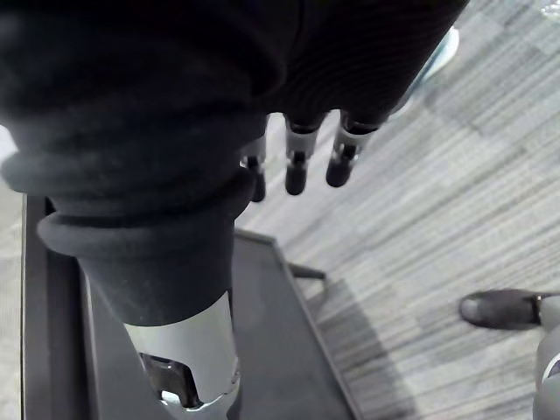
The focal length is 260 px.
Which one is closer to the lens, the spot at pixel x=67, y=77 or the spot at pixel x=415, y=297, in this image? the spot at pixel x=67, y=77
What's the distance between the spot at pixel x=333, y=159 and the spot at pixel x=503, y=62? Answer in centimeters. 67.2 cm
Along the optical axis, what's the offset from the spot at pixel x=20, y=174 to the spot at pixel x=503, y=62? Answer in centimeters. 50.2 cm
How far off is the spot at pixel x=20, y=174 from the spot at pixel x=442, y=363? Answer in centimeters. 68.7 cm
Does the spot at pixel x=355, y=154 appear closer to the camera than the spot at pixel x=442, y=363 in this picture? yes
